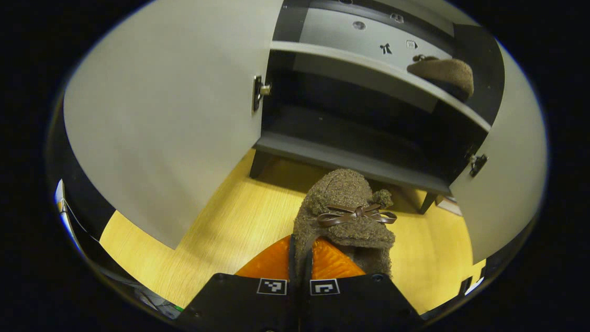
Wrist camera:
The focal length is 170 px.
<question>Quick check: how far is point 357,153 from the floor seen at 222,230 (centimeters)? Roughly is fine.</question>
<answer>37 centimeters</answer>
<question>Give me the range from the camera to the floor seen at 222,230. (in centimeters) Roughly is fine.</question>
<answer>30 centimeters</answer>
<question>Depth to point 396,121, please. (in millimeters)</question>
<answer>487 millimeters</answer>
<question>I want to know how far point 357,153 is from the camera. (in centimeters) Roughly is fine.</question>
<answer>39 centimeters</answer>
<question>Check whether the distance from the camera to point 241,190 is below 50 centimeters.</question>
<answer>yes</answer>
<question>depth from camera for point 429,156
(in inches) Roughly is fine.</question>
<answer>18 inches</answer>
